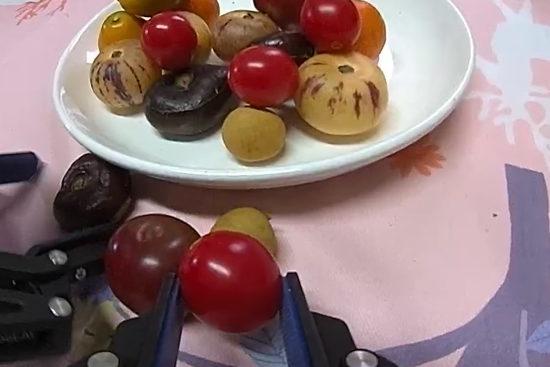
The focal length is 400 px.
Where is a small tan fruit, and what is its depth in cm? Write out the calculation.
Position in the image: (255, 135)
Edges: (222, 129), (284, 141)
Span in the image = √((284 - 222)² + (141 - 129)²) = 63 px
Actual span ≈ 2.8 cm
Distance = focal length × actual span / span in the image = 400 × 2.8 / 63 = 17.8 cm
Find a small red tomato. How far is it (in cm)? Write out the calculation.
Position in the image: (230, 277)
Edges: (207, 322), (256, 241)
Span in the image = √((256 - 207)² + (322 - 241)²) = 95 px
Actual span ≈ 2.7 cm
Distance = focal length × actual span / span in the image = 400 × 2.7 / 95 = 11.4 cm
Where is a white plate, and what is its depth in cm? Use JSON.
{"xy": [427, 58], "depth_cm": 21.3}
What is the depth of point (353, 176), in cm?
18.4
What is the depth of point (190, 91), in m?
0.20
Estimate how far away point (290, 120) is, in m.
0.20
